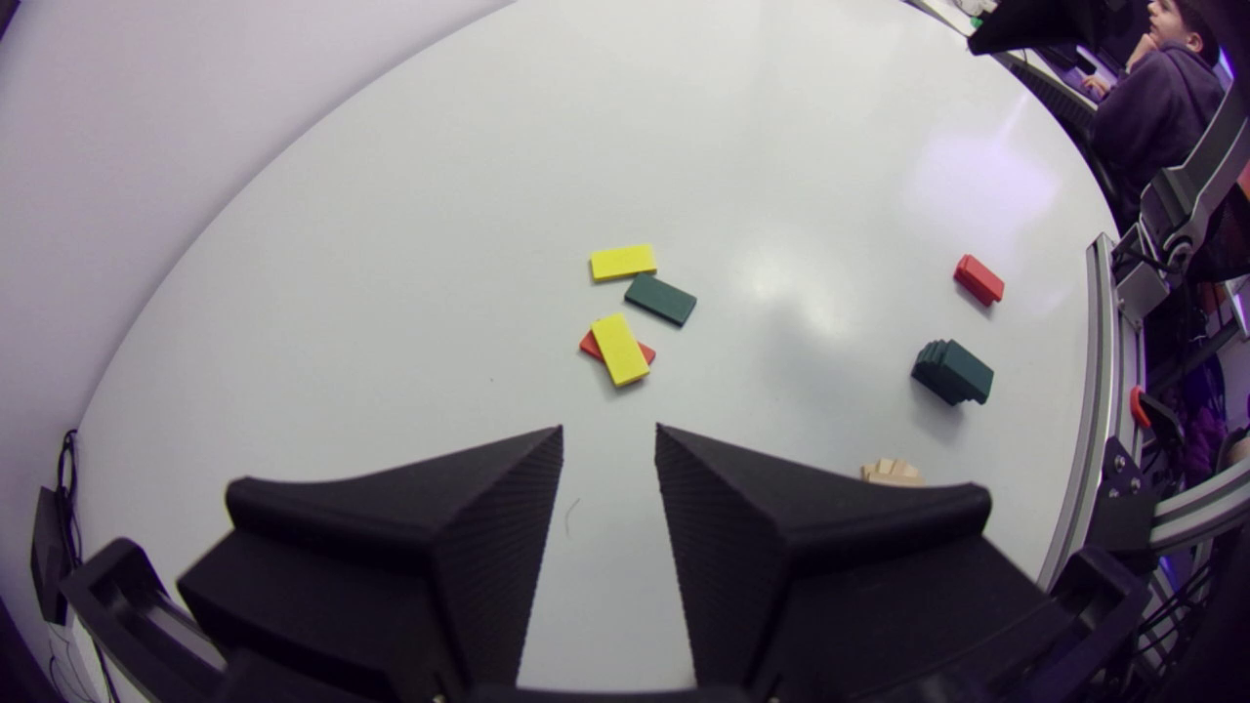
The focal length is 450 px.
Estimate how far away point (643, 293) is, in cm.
28.0
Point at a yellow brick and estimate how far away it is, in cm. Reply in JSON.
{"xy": [618, 345], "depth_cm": 26.0}
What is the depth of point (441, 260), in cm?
31.3
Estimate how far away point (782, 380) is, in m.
0.25
